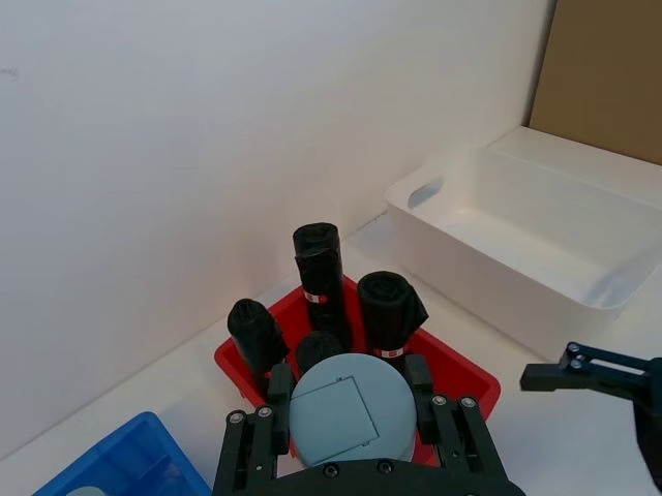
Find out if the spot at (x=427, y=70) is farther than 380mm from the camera yes
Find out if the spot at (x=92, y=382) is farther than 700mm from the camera no
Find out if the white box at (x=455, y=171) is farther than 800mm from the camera no
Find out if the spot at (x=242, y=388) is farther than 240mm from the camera yes
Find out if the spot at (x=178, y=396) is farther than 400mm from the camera yes
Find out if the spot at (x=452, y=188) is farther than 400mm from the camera yes
